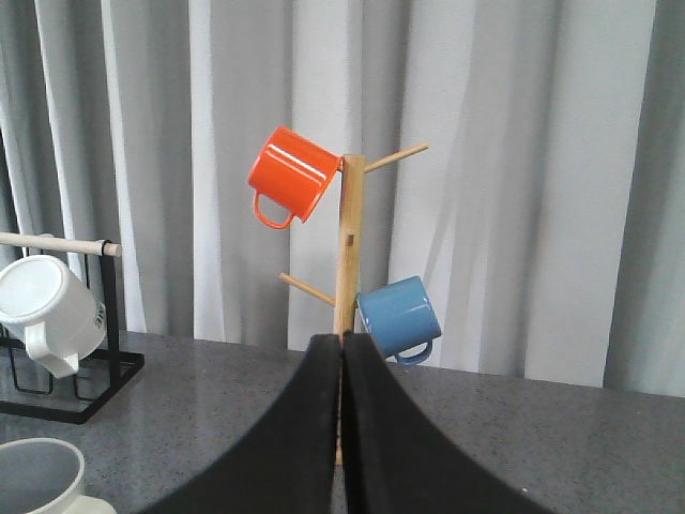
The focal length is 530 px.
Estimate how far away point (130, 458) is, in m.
0.512
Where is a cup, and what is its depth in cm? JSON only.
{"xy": [293, 170], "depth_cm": 48.7}
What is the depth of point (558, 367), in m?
0.678
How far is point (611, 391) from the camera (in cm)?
66.8
